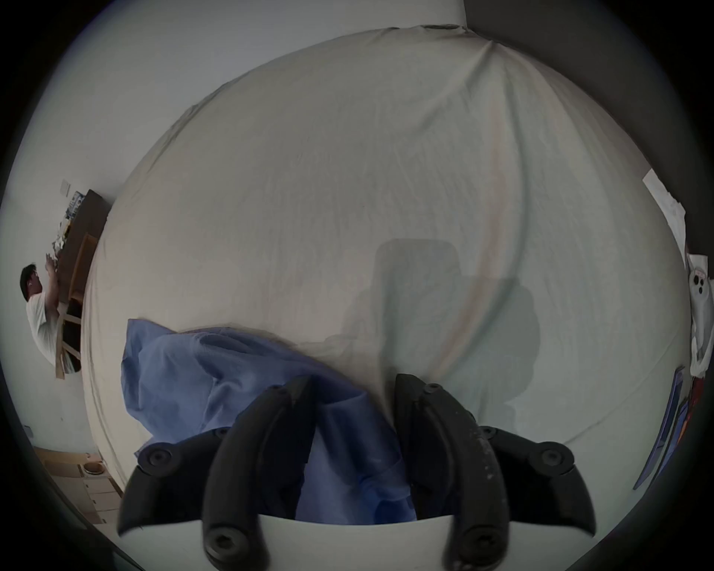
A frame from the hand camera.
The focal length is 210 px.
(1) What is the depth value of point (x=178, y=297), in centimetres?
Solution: 15.8cm
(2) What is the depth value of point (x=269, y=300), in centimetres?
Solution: 13.3cm
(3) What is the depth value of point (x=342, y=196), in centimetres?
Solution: 14.3cm
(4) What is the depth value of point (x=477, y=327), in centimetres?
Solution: 10.0cm
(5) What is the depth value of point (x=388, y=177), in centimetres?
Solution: 13.9cm
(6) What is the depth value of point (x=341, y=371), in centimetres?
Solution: 11.4cm
